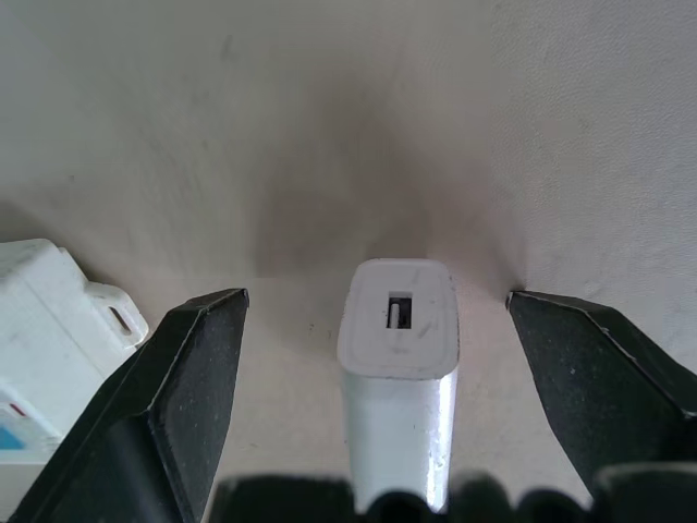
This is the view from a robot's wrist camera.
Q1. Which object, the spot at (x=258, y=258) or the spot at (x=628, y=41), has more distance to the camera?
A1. Probably the spot at (x=258, y=258).

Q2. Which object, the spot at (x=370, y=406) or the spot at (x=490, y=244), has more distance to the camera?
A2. Probably the spot at (x=490, y=244).

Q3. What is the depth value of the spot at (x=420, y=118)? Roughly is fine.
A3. Depth: 3 inches.

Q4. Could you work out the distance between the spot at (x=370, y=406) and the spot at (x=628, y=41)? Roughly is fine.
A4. About 3 inches, straight-line.

